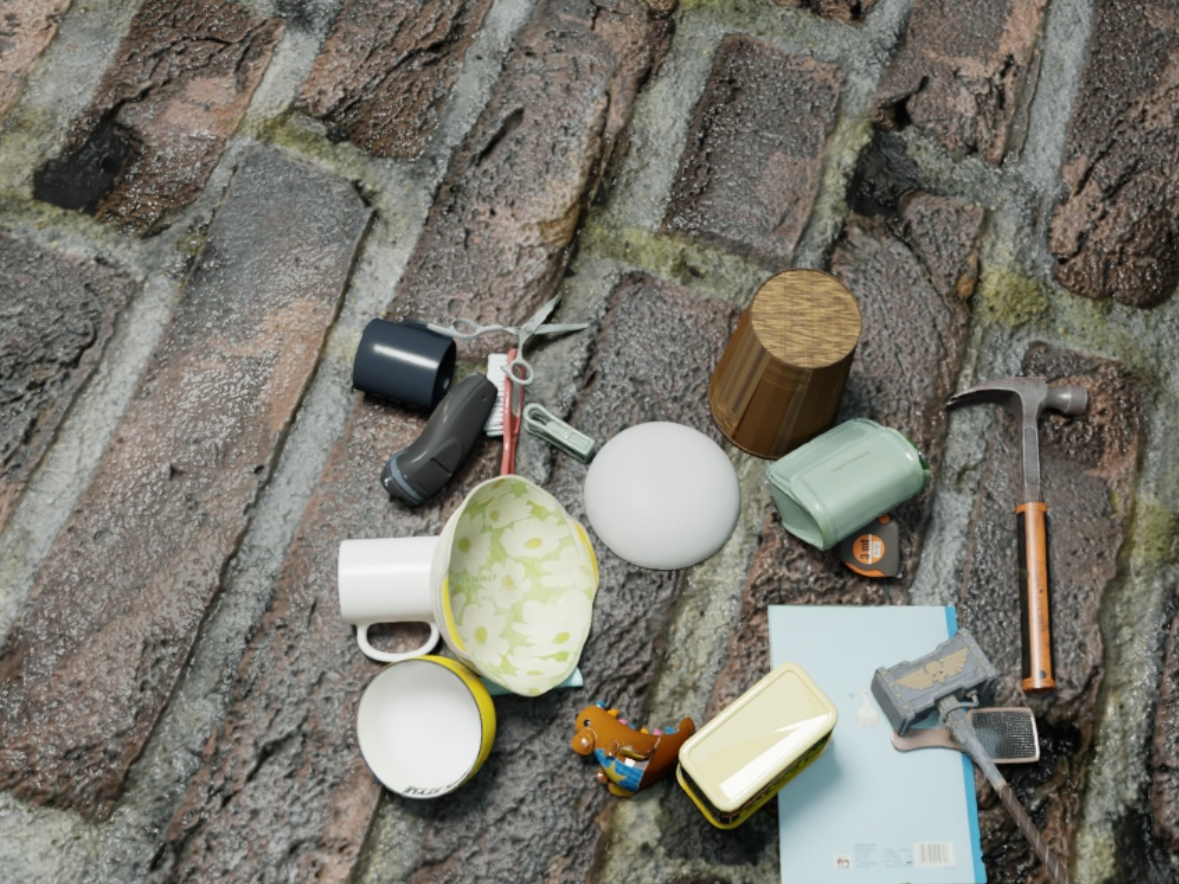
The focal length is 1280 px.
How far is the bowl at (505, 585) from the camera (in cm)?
110.3
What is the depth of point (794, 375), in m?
1.121
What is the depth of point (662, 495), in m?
1.175
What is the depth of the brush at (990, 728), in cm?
114.1
